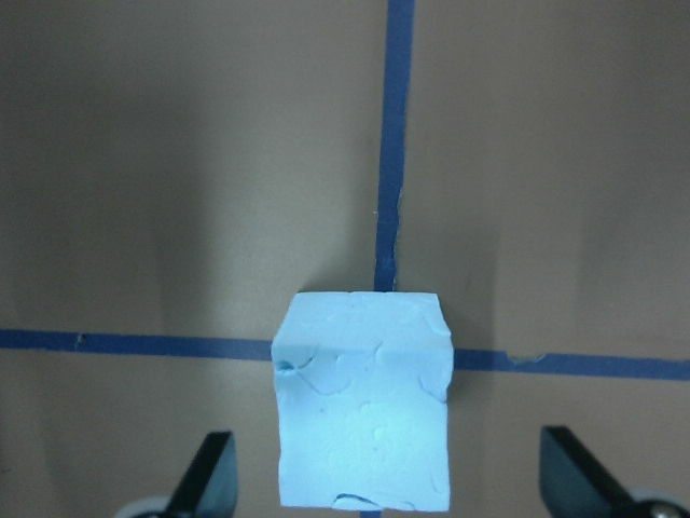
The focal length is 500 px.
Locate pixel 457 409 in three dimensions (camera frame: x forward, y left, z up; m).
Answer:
(0.227, -0.050, -0.068)

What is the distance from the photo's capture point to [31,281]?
8.88 inches

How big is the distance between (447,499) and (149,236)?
15.7 centimetres

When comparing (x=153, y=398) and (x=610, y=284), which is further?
(x=153, y=398)

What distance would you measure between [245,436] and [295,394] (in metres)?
0.090

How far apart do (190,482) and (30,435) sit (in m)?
0.180

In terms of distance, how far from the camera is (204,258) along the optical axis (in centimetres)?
21.7

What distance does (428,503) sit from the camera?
0.168 metres

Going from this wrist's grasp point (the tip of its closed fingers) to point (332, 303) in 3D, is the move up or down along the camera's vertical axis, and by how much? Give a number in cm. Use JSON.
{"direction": "up", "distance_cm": 4.0}

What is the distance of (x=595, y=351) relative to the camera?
0.215 metres

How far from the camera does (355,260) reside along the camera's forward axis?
8.37 inches

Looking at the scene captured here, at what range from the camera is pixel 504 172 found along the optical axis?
199 millimetres

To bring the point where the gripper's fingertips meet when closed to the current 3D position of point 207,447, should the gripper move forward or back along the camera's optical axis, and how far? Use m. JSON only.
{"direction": "back", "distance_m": 0.026}

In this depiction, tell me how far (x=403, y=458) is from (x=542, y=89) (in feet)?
0.471

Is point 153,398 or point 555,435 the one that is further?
point 153,398

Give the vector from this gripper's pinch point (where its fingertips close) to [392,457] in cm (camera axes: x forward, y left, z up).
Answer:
(0.6, -0.3, -0.8)

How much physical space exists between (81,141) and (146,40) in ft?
0.164

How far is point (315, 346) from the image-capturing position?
0.533 feet

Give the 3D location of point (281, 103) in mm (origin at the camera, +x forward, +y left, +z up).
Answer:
(198, 26, 62)

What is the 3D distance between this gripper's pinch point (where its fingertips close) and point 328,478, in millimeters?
26

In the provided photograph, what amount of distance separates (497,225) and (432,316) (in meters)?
0.050

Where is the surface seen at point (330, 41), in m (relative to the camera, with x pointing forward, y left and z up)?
(0.191, 0.006, 0.083)

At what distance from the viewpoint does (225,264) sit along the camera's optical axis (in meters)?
0.217

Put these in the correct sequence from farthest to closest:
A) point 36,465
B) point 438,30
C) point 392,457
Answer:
point 36,465, point 438,30, point 392,457

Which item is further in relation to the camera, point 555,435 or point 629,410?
point 629,410

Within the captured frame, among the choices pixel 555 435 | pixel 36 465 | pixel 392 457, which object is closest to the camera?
pixel 555 435

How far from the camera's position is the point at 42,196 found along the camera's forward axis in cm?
21.5
